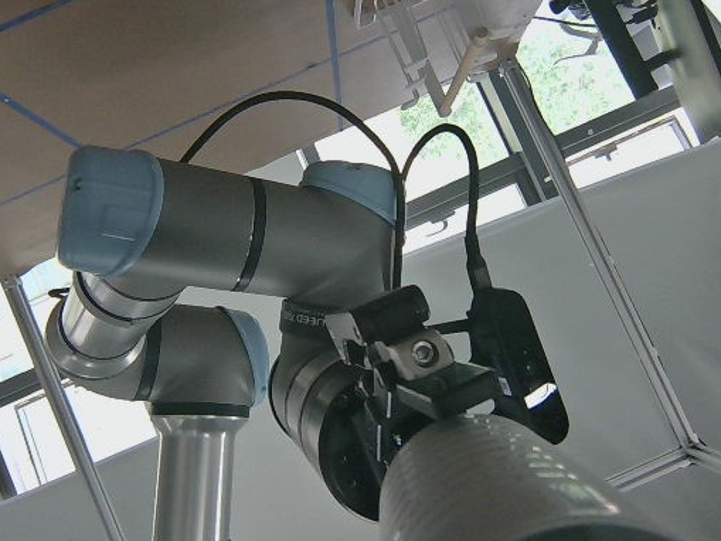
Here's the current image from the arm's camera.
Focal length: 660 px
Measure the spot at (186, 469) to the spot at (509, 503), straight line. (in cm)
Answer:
About 50 centimeters.
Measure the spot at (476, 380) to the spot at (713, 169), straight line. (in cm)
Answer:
About 285 centimeters.
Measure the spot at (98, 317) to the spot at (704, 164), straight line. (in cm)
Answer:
About 276 centimeters.
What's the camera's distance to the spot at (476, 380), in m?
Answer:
It's about 0.23 meters away.
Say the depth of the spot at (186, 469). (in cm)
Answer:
Estimated at 59 centimeters.
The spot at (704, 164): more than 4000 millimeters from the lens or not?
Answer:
No
